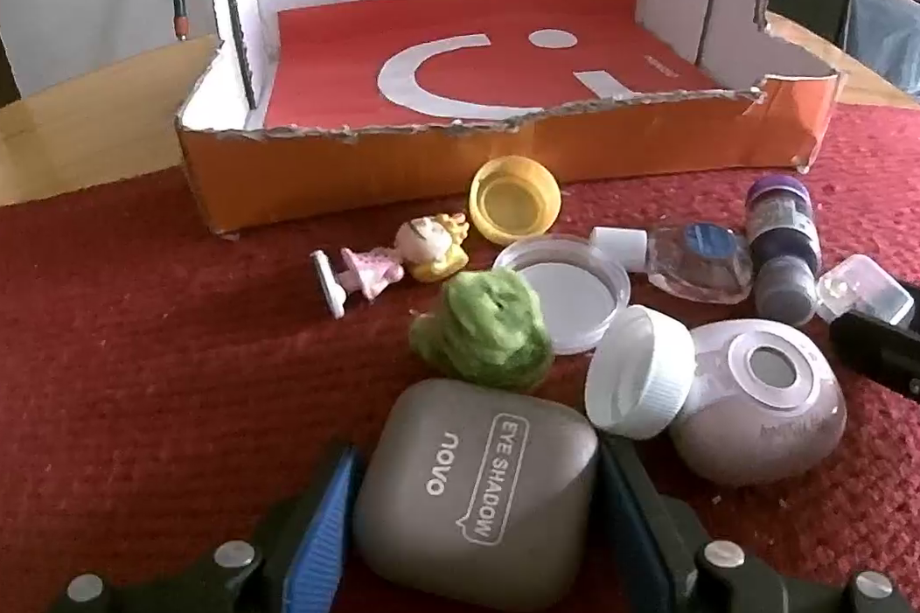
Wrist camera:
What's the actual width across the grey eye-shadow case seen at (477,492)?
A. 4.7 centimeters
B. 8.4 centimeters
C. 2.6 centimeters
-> A
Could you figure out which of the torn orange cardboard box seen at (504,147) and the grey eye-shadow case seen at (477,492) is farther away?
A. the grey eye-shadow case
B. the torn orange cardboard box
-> B
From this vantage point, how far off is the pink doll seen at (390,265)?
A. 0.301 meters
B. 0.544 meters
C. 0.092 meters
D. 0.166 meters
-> D
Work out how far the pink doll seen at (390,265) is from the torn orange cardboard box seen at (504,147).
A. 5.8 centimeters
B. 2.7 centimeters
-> A
